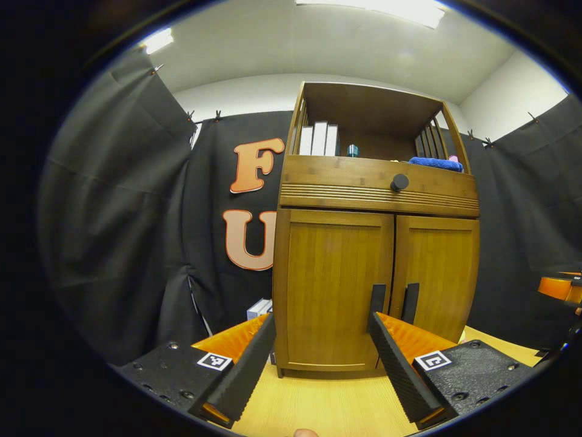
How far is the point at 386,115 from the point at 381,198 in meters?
0.611

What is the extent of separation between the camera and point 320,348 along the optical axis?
40.4 cm

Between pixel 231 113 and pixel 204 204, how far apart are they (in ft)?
2.599

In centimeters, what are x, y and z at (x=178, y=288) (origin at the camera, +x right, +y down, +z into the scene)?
(-61.2, 40.3, 83.8)

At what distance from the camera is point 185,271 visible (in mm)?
914

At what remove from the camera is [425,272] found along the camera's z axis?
0.370 meters

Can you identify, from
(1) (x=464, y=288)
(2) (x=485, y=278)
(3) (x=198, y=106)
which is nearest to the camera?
(1) (x=464, y=288)

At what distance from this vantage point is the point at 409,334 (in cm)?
8.6

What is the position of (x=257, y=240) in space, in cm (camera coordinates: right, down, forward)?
(-16.8, 11.9, 94.3)

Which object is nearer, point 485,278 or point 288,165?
point 288,165

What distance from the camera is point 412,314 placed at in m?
0.336

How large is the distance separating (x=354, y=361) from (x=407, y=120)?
1123mm

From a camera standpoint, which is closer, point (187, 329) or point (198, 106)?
point (187, 329)

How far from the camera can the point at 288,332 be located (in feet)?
1.381

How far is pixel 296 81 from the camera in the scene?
59.82 inches

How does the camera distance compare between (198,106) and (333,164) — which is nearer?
(333,164)

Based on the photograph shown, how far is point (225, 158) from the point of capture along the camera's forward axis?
103.8cm

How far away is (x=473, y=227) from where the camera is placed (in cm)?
35.1

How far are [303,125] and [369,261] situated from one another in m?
0.594

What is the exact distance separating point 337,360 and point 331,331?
0.130 m

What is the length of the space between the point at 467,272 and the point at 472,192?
0.267 meters

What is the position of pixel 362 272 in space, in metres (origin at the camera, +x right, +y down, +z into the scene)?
(0.164, 0.146, 0.416)

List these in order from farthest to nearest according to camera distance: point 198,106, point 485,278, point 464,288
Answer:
point 198,106, point 485,278, point 464,288
